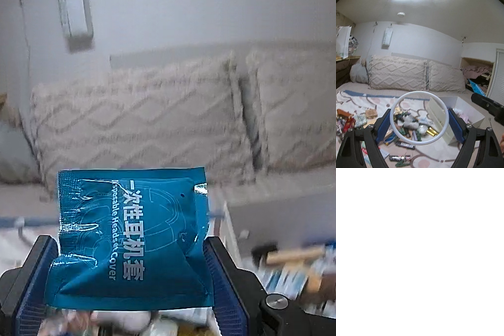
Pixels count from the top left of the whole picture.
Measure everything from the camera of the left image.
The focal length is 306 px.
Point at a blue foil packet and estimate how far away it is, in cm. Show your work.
Position in the image: (133, 240)
Edge pixels: (59, 241), (204, 238)
Size in pixels = sqrt((204 - 59)^2 + (241 - 238)^2) = 145 px
True size ≈ 5.6 cm
Depth = focal length * true size / size in pixels = 306 * 5.6 / 145 = 11.8 cm
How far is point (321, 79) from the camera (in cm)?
79.4
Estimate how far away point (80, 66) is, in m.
1.33
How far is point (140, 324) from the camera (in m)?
0.35
